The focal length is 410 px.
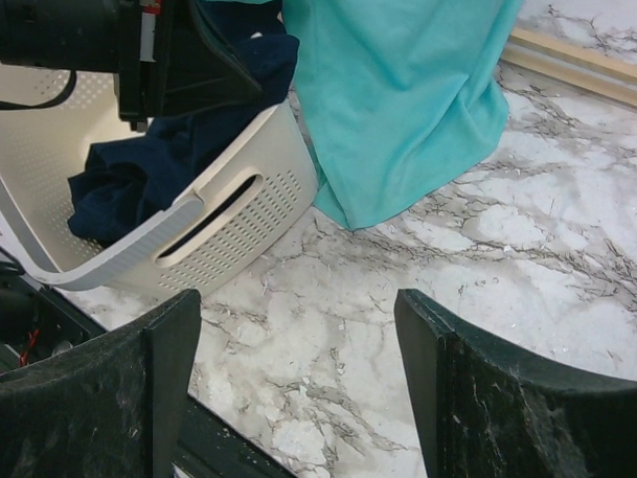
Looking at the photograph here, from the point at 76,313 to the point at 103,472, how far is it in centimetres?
51.9

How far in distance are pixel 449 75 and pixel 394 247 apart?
0.208m

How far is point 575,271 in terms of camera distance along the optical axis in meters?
0.412

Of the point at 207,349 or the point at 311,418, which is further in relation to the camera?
the point at 207,349

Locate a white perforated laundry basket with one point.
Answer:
(231, 202)

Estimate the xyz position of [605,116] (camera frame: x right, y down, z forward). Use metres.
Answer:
(0.318, -0.136, 0.456)

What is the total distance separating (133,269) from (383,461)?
0.294m

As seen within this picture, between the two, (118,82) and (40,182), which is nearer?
(118,82)

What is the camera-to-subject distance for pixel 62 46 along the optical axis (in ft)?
0.672

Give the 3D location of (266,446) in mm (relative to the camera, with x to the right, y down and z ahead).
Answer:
(-54, 215, 422)

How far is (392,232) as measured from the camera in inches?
18.34

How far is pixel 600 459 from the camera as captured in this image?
50mm

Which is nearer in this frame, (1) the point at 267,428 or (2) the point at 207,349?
(1) the point at 267,428

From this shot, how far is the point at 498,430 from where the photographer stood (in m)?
0.070

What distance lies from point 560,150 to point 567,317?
0.185 metres

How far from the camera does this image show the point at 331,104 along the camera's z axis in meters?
0.460

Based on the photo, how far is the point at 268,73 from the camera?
0.302m

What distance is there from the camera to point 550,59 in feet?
1.534
